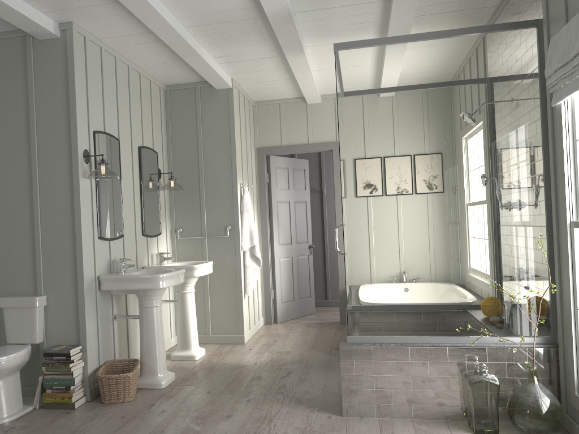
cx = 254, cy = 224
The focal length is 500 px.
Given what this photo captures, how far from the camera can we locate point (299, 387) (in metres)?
3.75

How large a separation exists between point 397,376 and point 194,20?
9.42 ft

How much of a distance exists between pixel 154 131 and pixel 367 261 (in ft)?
9.19

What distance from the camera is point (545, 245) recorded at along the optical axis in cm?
293

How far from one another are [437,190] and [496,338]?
3.10 ft

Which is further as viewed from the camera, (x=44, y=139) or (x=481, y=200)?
(x=44, y=139)

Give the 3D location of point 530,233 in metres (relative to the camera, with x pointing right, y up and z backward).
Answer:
(1.63, -0.05, -2.95)

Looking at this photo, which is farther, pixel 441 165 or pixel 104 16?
pixel 104 16

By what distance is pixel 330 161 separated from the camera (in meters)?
7.34

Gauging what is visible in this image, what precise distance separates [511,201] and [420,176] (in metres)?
0.54

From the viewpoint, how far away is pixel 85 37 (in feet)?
12.5

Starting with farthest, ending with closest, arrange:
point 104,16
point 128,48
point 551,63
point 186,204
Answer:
point 186,204
point 128,48
point 104,16
point 551,63

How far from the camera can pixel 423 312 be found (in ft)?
10.1

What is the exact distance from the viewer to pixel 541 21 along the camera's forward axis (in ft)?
9.55

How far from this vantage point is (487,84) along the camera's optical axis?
9.82 feet

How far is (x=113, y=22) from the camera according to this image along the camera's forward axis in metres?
3.70

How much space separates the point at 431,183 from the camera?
306 centimetres

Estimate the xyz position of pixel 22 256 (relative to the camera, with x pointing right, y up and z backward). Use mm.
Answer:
(-1747, -242, -3768)

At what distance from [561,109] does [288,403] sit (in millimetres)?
2432

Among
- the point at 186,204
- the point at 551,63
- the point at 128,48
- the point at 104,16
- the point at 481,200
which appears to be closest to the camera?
the point at 551,63

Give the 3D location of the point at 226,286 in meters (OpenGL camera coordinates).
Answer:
(-0.30, -0.65, -5.26)

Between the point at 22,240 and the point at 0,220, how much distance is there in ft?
0.78
